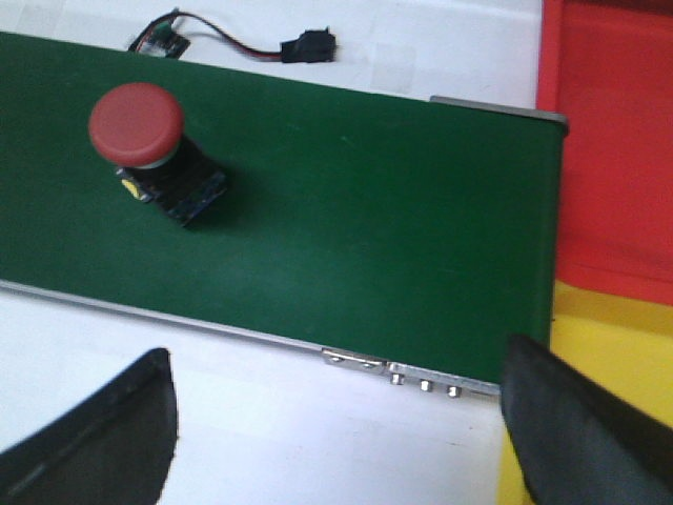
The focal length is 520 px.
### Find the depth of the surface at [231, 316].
Around 26.1 centimetres.

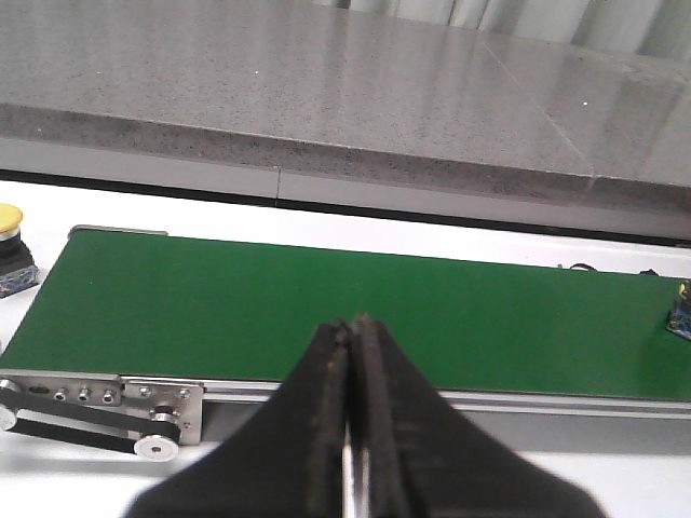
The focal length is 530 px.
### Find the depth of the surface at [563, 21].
Around 117.3 centimetres.

